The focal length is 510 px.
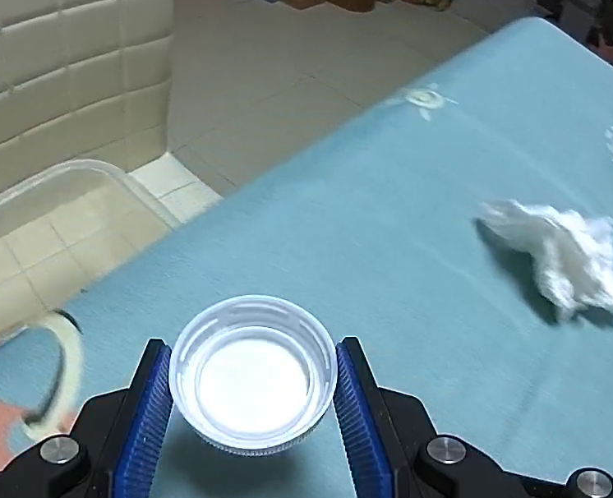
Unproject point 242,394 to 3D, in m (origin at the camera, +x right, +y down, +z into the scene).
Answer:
(-0.015, 0.036, 0.122)

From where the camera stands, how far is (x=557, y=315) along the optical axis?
215 millimetres

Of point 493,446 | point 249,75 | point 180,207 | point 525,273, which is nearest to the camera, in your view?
point 493,446

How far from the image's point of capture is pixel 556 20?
2.68m

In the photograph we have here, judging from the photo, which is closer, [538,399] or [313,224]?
[538,399]

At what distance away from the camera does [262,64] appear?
5.585ft

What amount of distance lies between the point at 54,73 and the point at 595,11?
120.29 inches

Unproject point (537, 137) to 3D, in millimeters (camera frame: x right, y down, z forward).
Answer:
(155, -72, 306)

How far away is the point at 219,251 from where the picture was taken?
20.2 centimetres

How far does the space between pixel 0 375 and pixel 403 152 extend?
21.7 centimetres

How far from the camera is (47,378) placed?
5.97 inches

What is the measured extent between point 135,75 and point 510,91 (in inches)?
15.86

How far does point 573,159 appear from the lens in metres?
0.30

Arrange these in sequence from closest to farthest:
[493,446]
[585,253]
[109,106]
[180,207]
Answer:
1. [493,446]
2. [585,253]
3. [109,106]
4. [180,207]

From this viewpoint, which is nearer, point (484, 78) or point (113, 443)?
point (113, 443)

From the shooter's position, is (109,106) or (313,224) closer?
(313,224)

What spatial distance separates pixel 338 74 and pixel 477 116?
1.53 m

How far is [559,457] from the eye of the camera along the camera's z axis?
170mm

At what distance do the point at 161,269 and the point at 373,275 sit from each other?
0.09 metres

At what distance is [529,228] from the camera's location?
0.21 metres

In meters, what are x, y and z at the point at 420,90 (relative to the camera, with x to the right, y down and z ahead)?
(0.075, -0.102, 0.313)

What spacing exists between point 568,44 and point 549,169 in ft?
0.86

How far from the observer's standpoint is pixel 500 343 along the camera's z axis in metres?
0.20
